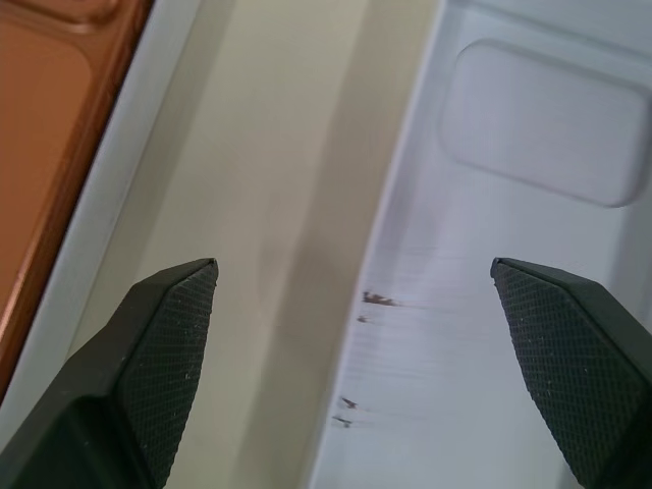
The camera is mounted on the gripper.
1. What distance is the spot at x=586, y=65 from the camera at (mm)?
Approx. 142 millimetres
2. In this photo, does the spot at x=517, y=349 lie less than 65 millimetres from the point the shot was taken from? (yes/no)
No
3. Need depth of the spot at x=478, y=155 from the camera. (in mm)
Approx. 137 millimetres
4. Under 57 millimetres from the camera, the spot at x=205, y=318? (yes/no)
No
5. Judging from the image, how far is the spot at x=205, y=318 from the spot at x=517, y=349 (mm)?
Approx. 72 millimetres
